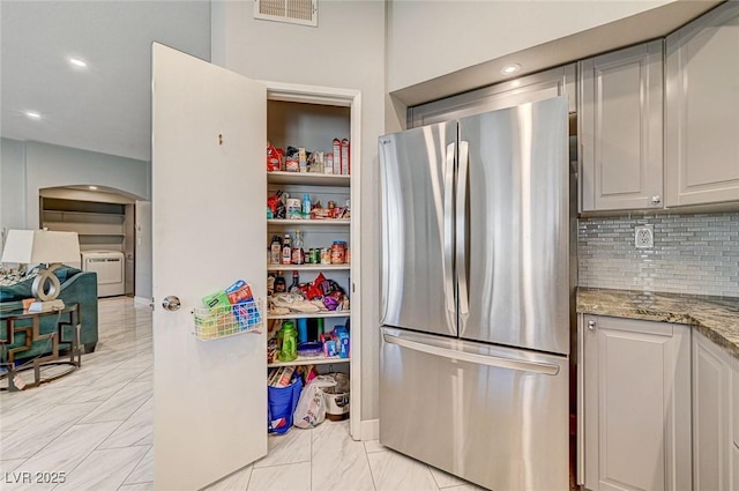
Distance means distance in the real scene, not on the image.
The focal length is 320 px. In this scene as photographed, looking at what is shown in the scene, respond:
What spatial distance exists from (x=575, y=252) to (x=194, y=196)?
210 centimetres

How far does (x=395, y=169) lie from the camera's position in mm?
1794

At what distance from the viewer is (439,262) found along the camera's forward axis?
1659 millimetres

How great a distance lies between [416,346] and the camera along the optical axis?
174 cm

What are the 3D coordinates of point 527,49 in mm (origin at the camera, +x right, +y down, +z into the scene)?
(766, -954, 1568)

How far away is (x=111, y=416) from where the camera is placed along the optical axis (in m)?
2.33

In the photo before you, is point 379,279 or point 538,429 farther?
point 379,279

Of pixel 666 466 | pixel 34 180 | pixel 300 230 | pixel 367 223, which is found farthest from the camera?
pixel 34 180

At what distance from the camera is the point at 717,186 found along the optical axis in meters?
1.33

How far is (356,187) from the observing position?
78.2 inches

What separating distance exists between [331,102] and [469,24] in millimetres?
869

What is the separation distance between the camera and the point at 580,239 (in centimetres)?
189

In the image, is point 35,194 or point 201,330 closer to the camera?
point 201,330

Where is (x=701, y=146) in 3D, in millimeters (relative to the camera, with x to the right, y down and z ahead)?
(1412, -422, 1373)

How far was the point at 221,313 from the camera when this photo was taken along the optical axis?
1576 millimetres

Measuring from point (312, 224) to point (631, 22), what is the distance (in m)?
1.95

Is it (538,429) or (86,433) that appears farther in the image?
(86,433)

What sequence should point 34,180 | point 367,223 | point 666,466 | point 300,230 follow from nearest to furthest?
point 666,466 < point 367,223 < point 300,230 < point 34,180

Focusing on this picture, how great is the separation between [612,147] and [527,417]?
1.35m

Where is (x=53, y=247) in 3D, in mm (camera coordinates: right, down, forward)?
(-2858, 21, 2922)

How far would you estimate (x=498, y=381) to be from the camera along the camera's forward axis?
59.7 inches

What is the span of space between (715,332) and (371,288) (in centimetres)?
149

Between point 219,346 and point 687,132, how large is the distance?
2.38 m
